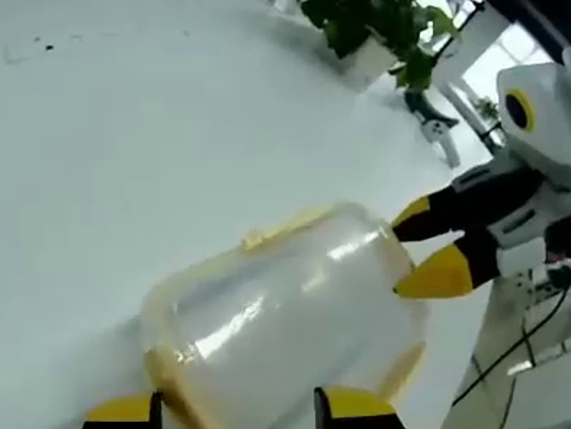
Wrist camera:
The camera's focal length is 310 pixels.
(1) Of the spot at (157, 6) and the spot at (499, 316), which is a longer way from the camera?
Solution: spot at (499, 316)
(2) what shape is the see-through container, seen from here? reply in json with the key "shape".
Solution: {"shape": "rounded rectangle"}
(3) Quick check: how far is the point at (365, 3) from the spot at (304, 208)? Measure in centimetres. Just the number.
Solution: 45.7
(4) Tell me how far into the scene the point at (365, 3) sits, measured from the camera. Measure in centimetres. Just the number.
Solution: 47.4
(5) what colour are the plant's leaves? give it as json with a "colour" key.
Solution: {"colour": "green"}
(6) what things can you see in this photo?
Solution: there's a clear container on a white table, a leafy plant, a robot arm and some gripper fingertips.
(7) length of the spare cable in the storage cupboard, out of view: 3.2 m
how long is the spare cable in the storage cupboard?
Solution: the spare cable is 3.2 m long.
